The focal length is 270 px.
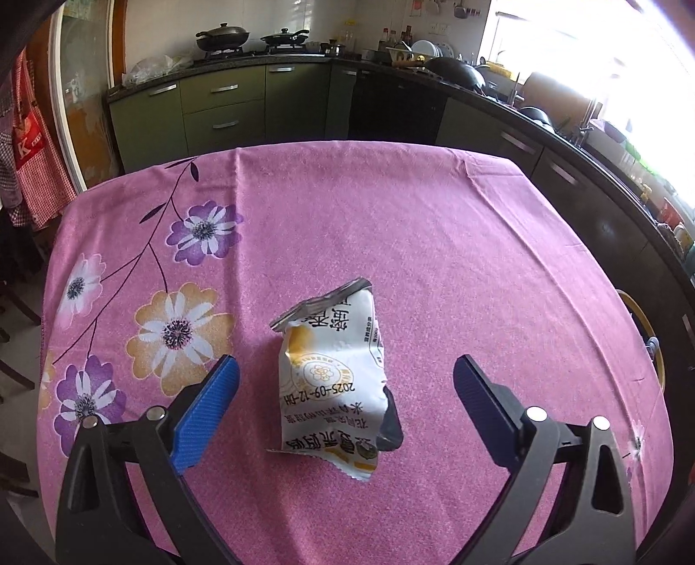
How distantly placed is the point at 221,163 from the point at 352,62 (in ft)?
4.300

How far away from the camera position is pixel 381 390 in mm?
89

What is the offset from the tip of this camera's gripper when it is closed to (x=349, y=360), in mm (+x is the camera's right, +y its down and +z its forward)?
(2, -5, -29)

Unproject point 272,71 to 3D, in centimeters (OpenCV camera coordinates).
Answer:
(-39.4, -114.8, 105.8)

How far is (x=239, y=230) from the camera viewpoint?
184 millimetres

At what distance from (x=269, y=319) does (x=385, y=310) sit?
2.69 inches

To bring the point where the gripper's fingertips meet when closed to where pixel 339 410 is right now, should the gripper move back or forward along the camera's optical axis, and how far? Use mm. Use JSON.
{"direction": "back", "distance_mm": 48}

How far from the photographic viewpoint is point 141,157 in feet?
3.308

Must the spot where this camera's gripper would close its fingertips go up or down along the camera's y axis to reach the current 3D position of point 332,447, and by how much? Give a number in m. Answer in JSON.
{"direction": "down", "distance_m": 0.025}

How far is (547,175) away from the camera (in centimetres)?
55.2

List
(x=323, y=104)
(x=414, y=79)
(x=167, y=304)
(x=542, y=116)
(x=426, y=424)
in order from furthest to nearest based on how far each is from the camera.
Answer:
1. (x=323, y=104)
2. (x=414, y=79)
3. (x=542, y=116)
4. (x=167, y=304)
5. (x=426, y=424)

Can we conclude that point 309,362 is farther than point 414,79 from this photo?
No

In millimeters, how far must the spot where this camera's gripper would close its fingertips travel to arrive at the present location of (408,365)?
36

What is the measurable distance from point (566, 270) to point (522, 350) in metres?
0.150

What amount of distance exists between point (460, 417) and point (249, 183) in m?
0.235

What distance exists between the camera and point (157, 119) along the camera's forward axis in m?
0.913

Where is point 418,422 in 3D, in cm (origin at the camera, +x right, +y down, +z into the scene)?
(3.7, 6.8, 11.7)

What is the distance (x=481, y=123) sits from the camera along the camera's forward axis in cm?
66.9

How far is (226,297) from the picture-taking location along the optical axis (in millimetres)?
150

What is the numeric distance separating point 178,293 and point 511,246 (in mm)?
281

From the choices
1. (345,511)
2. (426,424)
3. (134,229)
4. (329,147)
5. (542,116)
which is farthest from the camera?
(542,116)

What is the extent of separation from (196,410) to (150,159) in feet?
5.203

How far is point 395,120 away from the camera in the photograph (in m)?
0.989

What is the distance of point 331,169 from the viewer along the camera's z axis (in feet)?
0.785

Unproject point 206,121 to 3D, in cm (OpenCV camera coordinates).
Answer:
(-74.3, -87.4, 108.6)

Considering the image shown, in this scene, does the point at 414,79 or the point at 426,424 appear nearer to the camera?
the point at 426,424

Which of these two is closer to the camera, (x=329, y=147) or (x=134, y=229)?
(x=134, y=229)
